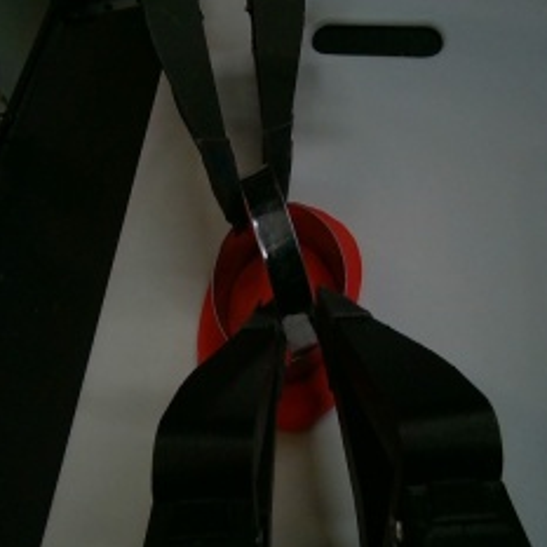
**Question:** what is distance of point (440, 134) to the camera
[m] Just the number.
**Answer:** 0.197

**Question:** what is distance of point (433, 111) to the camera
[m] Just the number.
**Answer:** 0.202

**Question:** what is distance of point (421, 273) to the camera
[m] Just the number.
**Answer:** 0.174

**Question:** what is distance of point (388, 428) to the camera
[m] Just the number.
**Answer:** 0.075

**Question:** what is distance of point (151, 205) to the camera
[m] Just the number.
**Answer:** 0.203

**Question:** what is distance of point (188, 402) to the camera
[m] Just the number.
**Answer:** 0.080

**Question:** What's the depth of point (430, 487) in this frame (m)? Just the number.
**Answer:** 0.070

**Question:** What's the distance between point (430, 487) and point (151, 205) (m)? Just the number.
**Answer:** 0.175

